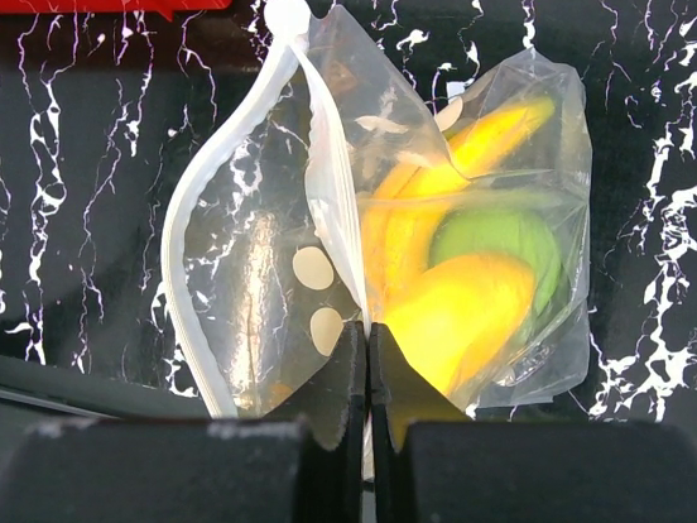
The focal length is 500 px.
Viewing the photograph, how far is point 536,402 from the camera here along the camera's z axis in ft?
1.11

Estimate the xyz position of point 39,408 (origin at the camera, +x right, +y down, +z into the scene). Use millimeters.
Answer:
(-248, 118, 405)

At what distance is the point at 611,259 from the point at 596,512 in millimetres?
344

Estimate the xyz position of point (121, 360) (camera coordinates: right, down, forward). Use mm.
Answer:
(-177, 77, 392)

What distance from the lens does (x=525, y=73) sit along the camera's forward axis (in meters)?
0.33

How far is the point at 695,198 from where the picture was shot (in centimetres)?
32.0

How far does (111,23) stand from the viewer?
380 millimetres

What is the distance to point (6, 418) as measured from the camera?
1.342ft

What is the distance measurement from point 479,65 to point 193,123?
8.29 inches

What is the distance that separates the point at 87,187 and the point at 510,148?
12.34 inches

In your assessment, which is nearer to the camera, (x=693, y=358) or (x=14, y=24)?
(x=693, y=358)

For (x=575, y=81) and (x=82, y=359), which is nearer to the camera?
(x=575, y=81)

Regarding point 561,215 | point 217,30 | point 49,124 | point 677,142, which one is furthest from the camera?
point 49,124

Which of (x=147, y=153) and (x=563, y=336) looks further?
(x=147, y=153)

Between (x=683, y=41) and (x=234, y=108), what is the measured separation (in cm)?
31.3

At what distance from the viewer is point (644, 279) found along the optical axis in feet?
1.07

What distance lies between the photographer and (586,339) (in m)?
0.33

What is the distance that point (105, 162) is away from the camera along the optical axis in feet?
1.27

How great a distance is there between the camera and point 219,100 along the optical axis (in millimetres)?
370

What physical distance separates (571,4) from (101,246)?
15.09 inches

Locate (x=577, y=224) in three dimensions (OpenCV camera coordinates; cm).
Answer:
(14.5, -2.4, 30.5)

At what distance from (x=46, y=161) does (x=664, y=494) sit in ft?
1.49

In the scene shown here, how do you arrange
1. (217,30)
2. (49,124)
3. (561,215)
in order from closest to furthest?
(561,215)
(217,30)
(49,124)
